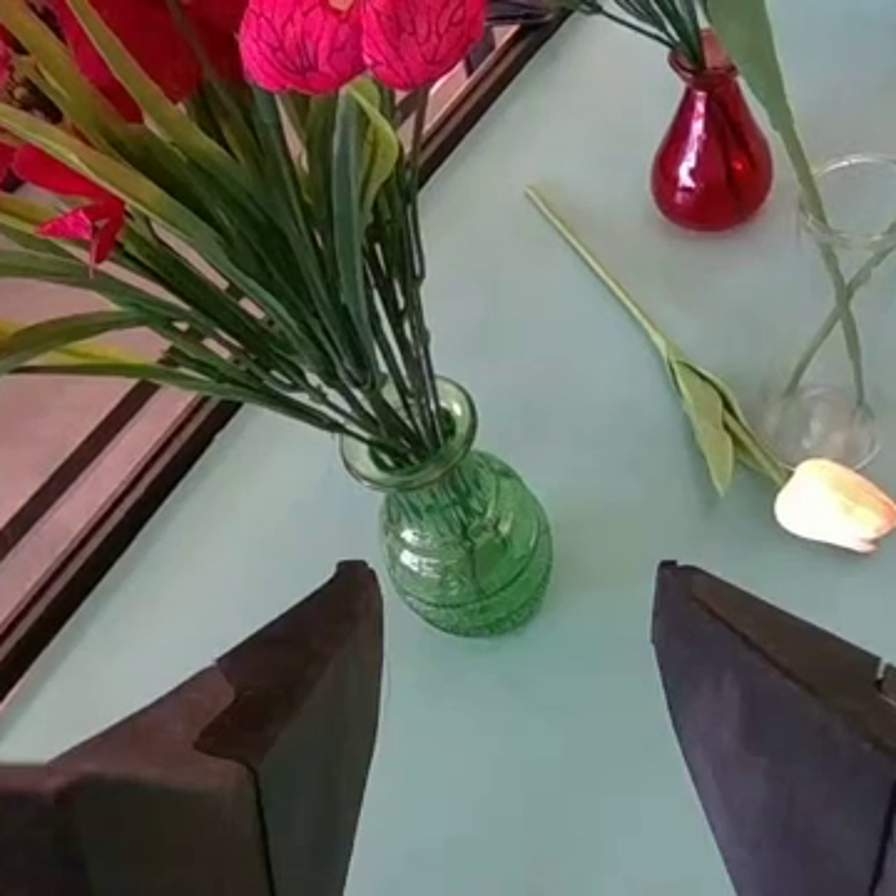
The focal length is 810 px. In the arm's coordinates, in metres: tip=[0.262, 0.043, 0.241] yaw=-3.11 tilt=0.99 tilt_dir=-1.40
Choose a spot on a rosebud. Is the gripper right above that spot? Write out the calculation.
Rosebud: pixel (840, 506)
Spot straight below the gripper: (620, 883)
Offset right in the image ≈ 0.110 m
Offset up in the image ≈ 0.135 m
Image right, in the arm's axes = (cos(yaw), sin(yaw)) = (cos(-3.11), sin(-3.11)) = (-1.000, -0.032)
Image up, in the arm's axes = (-sin(yaw), cos(yaw)) = (0.032, -1.000)
Move = offset right × image right + offset up × image up = 0.110 × (-1.000, -0.032) + 0.135 × (0.032, -1.000) = (-0.106, -0.139) m
Goal = tip + move = (0.262, 0.043) + (-0.106, -0.139) = (0.156, -0.096) m
Length of the move = √((-0.106)² + (-0.139)²) = 0.175 m
Lined up (within 0.02 m)? 0.175 ≥ 0.02, so no
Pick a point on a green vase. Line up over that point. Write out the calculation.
Green vase: pixel (464, 536)
Spot straight below the gripper: (620, 883)
Offset right in the image ≈ -0.043 m
Offset up in the image ≈ 0.111 m
Image right, in the arm's axes = (cos(yaw), sin(yaw)) = (cos(-3.11), sin(-3.11)) = (-1.000, -0.032)
Image up, in the arm's axes = (-sin(yaw), cos(yaw)) = (0.032, -1.000)
Move = offset right × image right + offset up × image up = -0.043 × (-1.000, -0.032) + 0.111 × (0.032, -1.000) = (0.047, -0.110) m
Goal = tip + move = (0.262, 0.043) + (0.047, -0.110) = (0.309, -0.067) m
Length of the move = √(0.047² + (-0.110)²) = 0.120 m
Lined up before moving (within 0.02 m)? 0.120 ≥ 0.02, so no
